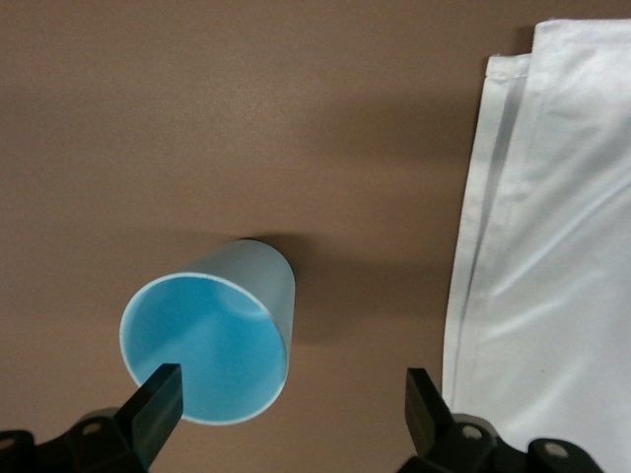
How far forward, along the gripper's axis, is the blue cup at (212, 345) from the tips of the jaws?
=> Approximately 5.8 cm.
